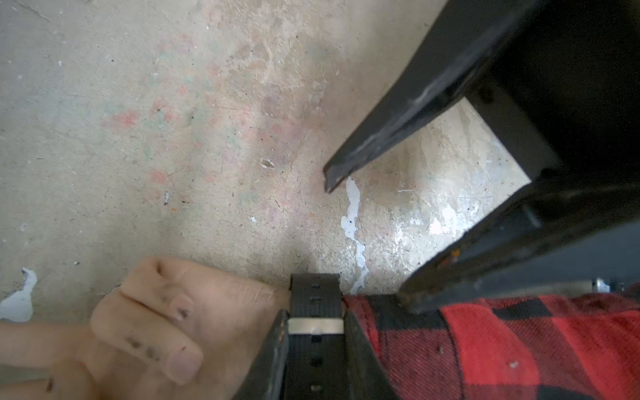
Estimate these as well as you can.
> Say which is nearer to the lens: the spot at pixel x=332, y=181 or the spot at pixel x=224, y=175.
The spot at pixel x=332, y=181
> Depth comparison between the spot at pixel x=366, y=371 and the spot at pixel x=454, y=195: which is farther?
The spot at pixel x=454, y=195
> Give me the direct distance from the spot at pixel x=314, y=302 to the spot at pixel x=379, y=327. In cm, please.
3 cm
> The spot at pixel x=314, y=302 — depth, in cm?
9 cm
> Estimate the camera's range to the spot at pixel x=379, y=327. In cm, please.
9 cm
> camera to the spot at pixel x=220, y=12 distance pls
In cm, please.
18 cm
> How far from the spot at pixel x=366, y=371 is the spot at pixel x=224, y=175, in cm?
14 cm
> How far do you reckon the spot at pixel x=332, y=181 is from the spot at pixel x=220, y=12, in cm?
19 cm
